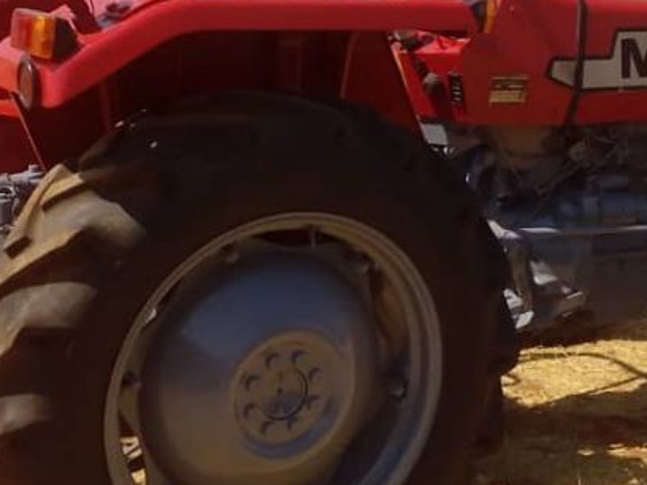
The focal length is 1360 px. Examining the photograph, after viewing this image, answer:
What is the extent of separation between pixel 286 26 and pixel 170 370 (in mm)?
771

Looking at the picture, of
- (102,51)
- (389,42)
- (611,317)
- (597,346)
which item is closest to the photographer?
(102,51)

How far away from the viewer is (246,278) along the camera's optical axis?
3007 millimetres

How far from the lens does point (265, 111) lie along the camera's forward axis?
2.85 m

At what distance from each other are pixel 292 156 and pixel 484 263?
1.82ft

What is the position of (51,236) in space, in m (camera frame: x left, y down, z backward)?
(0.52, -0.01, -2.63)

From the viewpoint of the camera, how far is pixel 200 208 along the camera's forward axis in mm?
2719

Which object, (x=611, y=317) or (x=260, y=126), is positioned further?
(x=611, y=317)

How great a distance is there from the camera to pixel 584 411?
4.60 m

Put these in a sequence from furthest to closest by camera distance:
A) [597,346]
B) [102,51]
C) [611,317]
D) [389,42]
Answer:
1. [597,346]
2. [611,317]
3. [389,42]
4. [102,51]

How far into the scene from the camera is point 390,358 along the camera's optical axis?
3.21 meters

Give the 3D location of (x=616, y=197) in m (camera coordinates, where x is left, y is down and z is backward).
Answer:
(-0.87, -0.13, -4.01)

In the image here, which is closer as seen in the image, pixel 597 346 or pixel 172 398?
pixel 172 398

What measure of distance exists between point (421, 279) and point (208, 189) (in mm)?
574

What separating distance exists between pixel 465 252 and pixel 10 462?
1069mm

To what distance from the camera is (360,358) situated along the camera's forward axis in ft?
10.2

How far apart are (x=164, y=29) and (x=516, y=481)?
6.26 ft

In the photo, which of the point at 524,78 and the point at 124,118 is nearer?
the point at 124,118

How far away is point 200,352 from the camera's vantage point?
295 centimetres

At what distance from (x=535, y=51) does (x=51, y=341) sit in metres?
1.65

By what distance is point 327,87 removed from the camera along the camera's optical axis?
127 inches

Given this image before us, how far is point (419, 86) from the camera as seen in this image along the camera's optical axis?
3747 millimetres

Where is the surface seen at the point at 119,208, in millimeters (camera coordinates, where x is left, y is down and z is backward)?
(393, -67, -2655)
